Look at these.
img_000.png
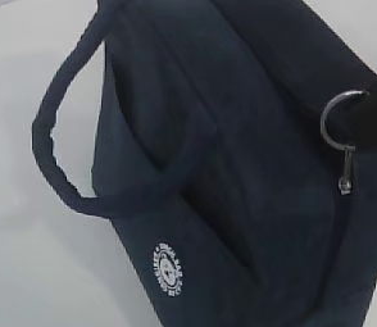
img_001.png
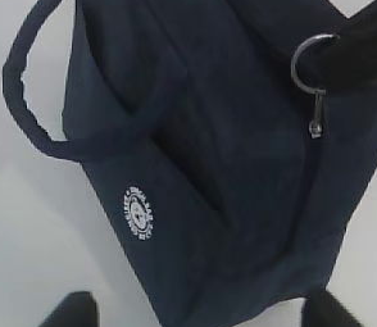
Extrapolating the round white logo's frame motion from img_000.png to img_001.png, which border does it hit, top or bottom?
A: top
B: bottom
A
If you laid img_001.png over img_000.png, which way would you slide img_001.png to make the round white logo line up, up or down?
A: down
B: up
A
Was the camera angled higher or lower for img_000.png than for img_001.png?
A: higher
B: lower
A
